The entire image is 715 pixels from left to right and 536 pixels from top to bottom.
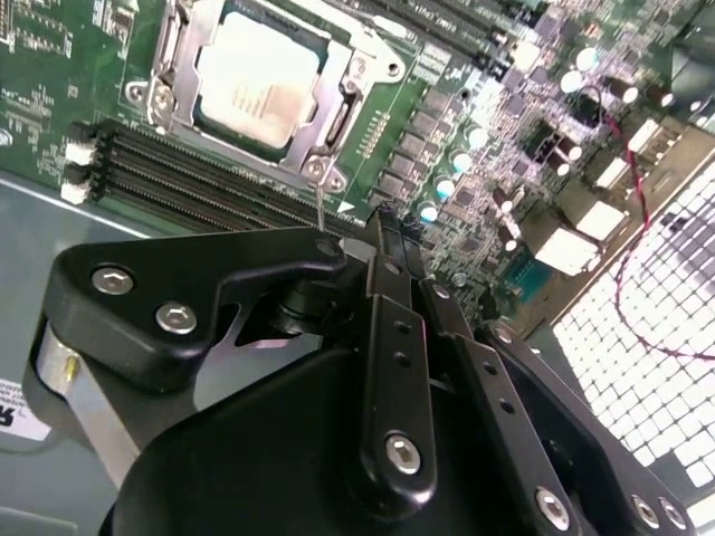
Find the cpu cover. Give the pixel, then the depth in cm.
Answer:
(334, 117), 18.7 cm

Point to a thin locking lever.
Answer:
[321,201]

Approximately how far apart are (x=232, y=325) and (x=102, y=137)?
0.454 feet

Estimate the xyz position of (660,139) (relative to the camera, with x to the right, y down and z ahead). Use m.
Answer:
(0.125, -0.052, 0.179)

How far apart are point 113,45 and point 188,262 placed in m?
0.14

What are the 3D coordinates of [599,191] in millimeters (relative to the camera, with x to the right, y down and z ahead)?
(105, -32, 190)

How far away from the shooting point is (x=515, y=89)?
184 mm

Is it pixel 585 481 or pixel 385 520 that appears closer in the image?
pixel 385 520

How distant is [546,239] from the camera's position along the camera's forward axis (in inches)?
7.59

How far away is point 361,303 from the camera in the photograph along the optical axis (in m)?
0.10

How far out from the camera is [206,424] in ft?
0.20

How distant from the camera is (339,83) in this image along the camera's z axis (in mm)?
179

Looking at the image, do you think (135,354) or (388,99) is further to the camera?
(388,99)

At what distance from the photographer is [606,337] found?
0.18m

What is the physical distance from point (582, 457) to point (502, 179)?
14.3cm

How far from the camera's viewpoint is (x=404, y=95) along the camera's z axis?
0.19 meters

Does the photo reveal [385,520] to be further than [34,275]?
No

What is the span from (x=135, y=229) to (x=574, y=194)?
0.684ft

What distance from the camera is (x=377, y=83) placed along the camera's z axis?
0.18 meters
